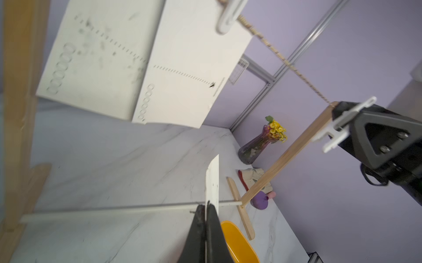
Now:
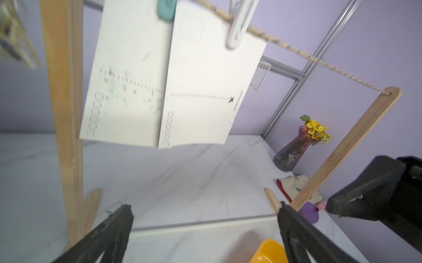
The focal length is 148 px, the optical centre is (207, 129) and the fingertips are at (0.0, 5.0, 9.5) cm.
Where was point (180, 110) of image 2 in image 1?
[161, 84]
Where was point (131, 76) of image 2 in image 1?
[112, 35]
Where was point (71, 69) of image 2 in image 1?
[37, 6]
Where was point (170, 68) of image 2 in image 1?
[157, 36]
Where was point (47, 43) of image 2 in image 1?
out of view
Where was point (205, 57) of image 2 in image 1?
[195, 34]
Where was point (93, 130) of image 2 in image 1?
[55, 88]
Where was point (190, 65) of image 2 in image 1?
[179, 39]
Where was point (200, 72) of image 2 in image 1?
[187, 49]
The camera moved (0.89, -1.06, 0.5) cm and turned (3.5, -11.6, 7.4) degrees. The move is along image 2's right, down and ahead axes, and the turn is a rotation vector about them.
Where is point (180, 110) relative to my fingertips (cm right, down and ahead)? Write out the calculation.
Match in image 1: (161, 84)
Lens distortion: small, but non-square pixels can throw off triangulation
Depth by eye ≈ 16.6 cm
Right of the camera = (x − centre x) × depth ÷ focal length = (180 − 207) × 16.6 ÷ 148 = -3.0 cm
Down from the camera = (y − centre y) × depth ÷ focal length = (110 − 129) × 16.6 ÷ 148 = -2.1 cm
Offset = (right, down, depth) − fingertips = (-3.0, -2.1, 16.6) − (0.0, 5.0, 9.5) = (-3.0, -7.1, 7.1) cm
Between the fingers? no
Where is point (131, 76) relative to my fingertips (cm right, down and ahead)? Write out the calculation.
Match in image 1: (112, 35)
Lens distortion: small
With the camera's turn undone = (112, 35) rotated by (-3.5, 11.6, -7.4) degrees = (143, 65)
Shift in x = 143 − 131 = 12 px
Pixels from centre = 143 − 207 = -64 px
Depth = (focal length × move right − pixels from centre × move ahead) ÷ shift = (148 × 0.89 − (-64) × 0.5) ÷ 12 = (131.72 − (-32)) ÷ 12 = 163.72 ÷ 12 = 13.6 cm
Right of the camera ≈ -7.0 cm
Down from the camera ≈ -4.6 cm
Offset = (right, down, depth) − fingertips = (-7.0, -4.6, 13.6) − (0.0, 5.0, 9.5) = (-7.0, -9.6, 4.1) cm
Between the fingers? no
